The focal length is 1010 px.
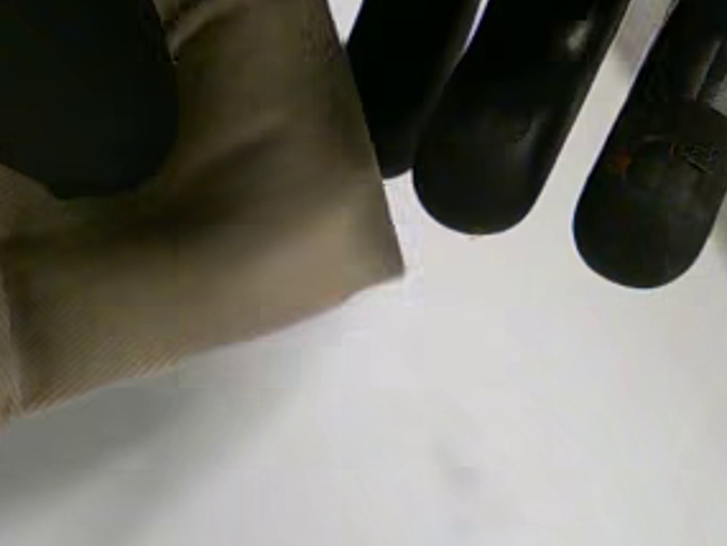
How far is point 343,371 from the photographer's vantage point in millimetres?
290

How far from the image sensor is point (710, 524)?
452mm

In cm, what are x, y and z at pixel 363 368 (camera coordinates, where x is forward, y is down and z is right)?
(29.8, 2.8, 0.0)

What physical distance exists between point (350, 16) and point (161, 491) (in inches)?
8.37

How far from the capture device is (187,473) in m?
0.233

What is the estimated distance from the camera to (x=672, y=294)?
0.532 metres

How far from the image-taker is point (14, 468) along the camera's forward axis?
0.198 m

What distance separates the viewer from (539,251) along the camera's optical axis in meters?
0.423

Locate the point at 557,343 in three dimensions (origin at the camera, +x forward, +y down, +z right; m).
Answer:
(0.402, 0.028, 0.076)

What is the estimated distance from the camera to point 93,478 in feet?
0.696

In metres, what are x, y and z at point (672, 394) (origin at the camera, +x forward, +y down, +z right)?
(0.475, 0.057, 0.144)

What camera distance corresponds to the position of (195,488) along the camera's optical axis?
0.762ft

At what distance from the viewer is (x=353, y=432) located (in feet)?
0.929

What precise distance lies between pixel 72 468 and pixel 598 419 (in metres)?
0.249

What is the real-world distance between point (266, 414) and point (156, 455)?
0.039m

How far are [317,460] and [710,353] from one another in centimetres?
33.9
